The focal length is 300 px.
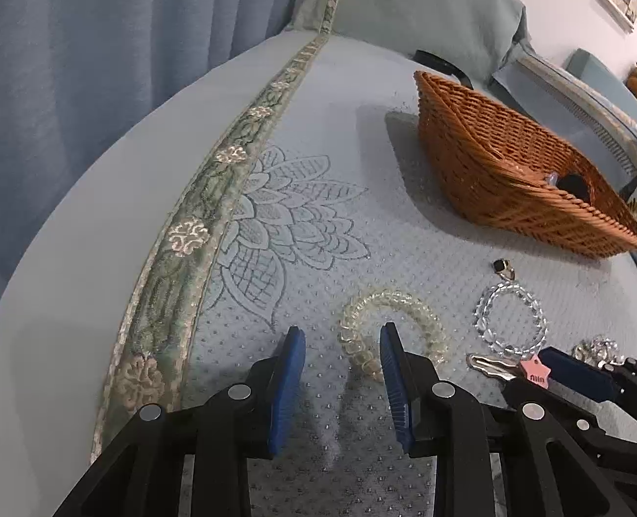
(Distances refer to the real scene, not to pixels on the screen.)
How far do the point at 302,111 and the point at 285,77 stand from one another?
11.7 cm

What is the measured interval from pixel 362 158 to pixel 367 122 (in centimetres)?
8.0

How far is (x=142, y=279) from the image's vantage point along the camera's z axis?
137 mm

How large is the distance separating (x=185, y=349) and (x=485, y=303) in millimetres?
166

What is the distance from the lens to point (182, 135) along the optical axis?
0.23 m

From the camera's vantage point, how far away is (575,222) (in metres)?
0.18

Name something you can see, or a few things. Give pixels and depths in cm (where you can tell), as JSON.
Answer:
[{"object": "pale coil hair tie", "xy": [352, 330]}, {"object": "blue-green bed cover", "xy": [296, 98], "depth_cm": 30.1}]

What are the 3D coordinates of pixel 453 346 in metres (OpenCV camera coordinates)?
(0.069, 0.046, 0.140)

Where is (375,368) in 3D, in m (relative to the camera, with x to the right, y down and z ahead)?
(0.025, 0.050, 0.127)

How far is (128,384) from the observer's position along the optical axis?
10.3 cm

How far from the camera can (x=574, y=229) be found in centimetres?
18.9

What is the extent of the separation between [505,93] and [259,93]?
2.975 ft

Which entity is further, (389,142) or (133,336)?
(389,142)

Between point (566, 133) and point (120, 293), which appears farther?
point (566, 133)

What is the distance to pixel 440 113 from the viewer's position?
18.6 cm

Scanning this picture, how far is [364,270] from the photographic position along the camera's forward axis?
6.39 inches

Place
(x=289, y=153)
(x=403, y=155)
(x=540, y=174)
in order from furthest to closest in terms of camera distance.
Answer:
(x=540, y=174) > (x=403, y=155) > (x=289, y=153)

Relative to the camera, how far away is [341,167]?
0.728 ft
